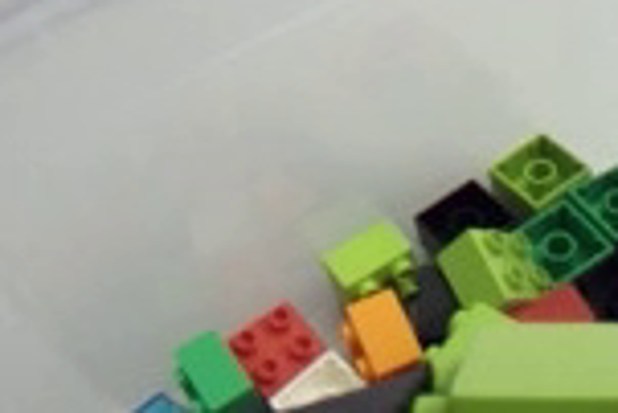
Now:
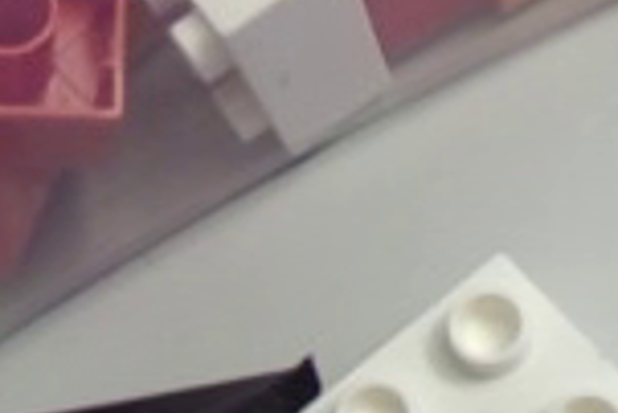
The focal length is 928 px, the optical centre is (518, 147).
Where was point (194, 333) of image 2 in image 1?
out of view
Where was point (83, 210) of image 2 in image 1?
out of view
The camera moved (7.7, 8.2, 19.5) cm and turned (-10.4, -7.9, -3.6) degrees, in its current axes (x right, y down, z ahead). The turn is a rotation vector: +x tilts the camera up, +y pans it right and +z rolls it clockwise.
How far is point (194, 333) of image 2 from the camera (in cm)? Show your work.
In image 1: out of view, so can't triangulate
Estimated depth ≈ 12.6 cm
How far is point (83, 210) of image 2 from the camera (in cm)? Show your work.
In image 1: out of view, so can't triangulate
Estimated depth ≈ 11.6 cm
